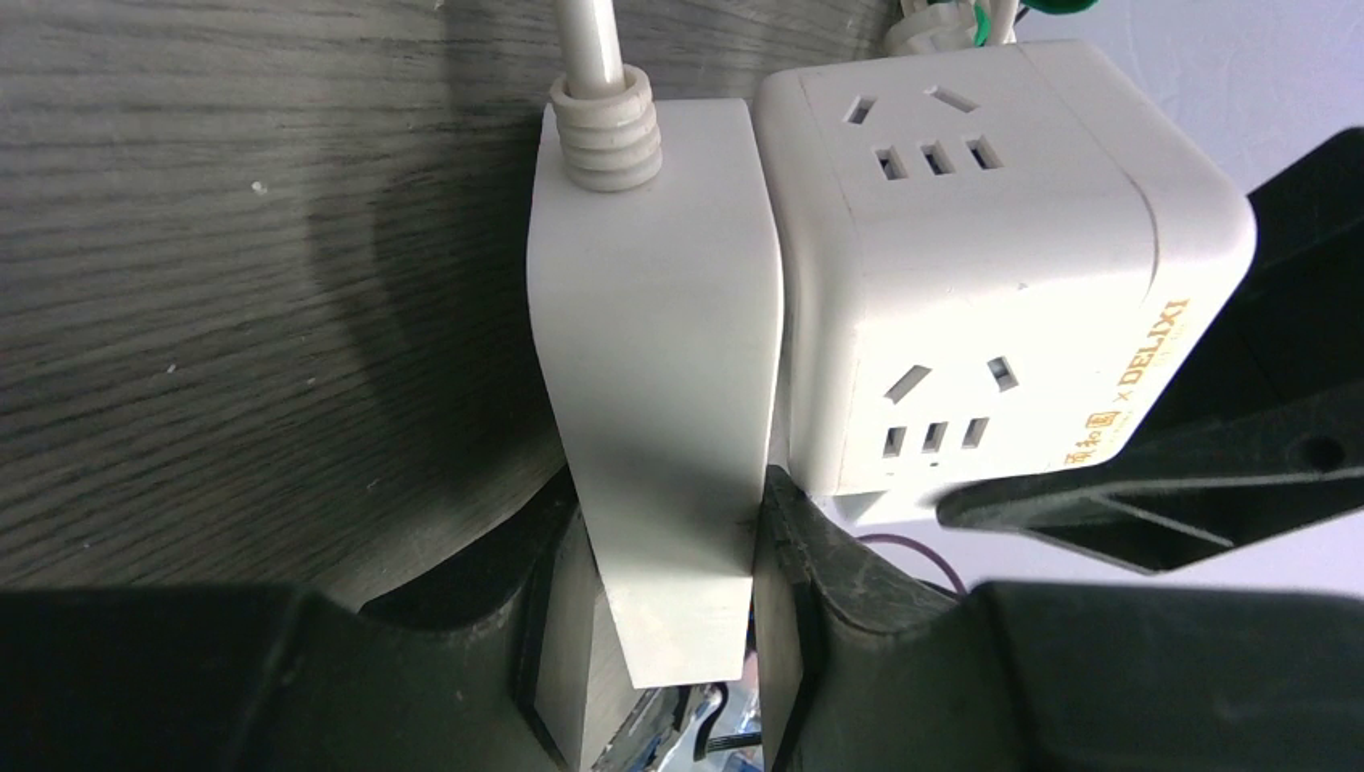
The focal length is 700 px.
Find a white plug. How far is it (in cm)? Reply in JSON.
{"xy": [1015, 229], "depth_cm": 8.7}
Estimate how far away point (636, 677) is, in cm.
17.8
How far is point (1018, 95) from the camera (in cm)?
10.3
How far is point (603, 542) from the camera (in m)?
0.123
